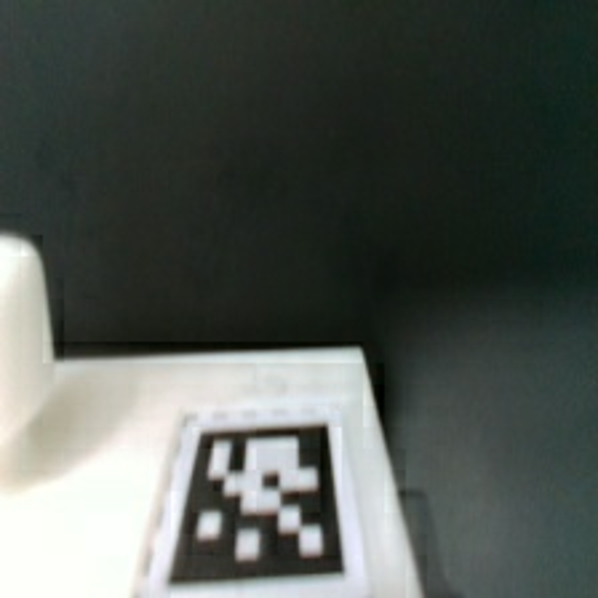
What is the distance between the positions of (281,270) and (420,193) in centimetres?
2.9

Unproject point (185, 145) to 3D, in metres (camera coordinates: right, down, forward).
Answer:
(-0.022, -0.016, 0.080)

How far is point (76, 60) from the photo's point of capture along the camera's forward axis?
77 mm

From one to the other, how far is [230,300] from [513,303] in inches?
2.30

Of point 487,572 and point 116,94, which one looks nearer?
point 116,94

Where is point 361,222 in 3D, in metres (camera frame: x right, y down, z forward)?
(0.012, -0.008, 0.084)

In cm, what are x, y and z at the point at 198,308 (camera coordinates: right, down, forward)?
(-2.1, 0.2, 8.6)

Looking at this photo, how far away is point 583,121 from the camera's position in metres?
0.08

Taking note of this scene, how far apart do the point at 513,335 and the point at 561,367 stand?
0.01 meters

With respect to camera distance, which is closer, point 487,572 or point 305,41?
point 305,41

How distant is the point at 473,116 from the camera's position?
8.1cm

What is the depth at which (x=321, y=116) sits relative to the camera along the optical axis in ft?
0.26

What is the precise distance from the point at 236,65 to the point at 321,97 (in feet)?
0.05

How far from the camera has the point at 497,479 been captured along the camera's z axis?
9.5 centimetres

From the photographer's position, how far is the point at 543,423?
9.3 centimetres

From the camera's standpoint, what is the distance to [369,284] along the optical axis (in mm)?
86

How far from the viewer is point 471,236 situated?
8.5cm

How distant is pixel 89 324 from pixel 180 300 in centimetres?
1.8

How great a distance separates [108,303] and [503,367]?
82 millimetres

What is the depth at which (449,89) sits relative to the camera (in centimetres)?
8.0
